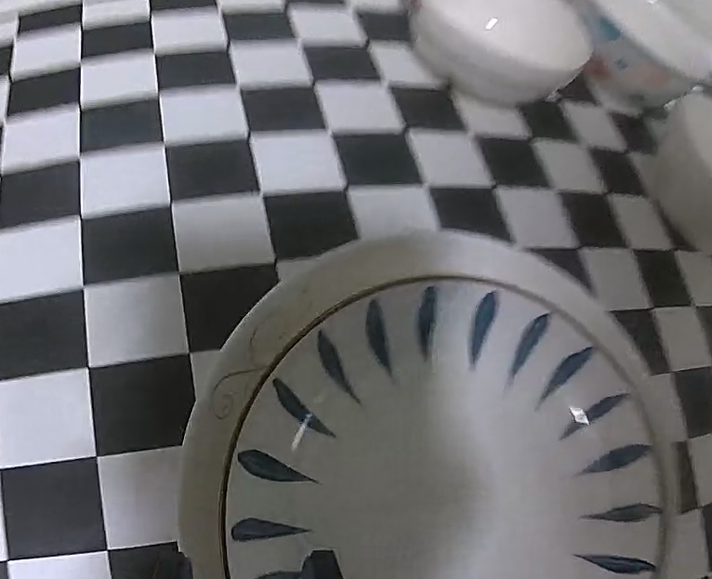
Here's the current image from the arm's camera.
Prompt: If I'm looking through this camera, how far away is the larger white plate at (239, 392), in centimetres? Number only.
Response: 17.8

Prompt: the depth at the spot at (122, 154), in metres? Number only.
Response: 0.264

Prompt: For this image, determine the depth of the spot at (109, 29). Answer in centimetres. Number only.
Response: 30.5

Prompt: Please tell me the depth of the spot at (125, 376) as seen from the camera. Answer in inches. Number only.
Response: 8.5

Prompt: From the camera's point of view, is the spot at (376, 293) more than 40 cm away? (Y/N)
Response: N

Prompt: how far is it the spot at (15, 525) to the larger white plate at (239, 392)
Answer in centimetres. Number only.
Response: 11.0

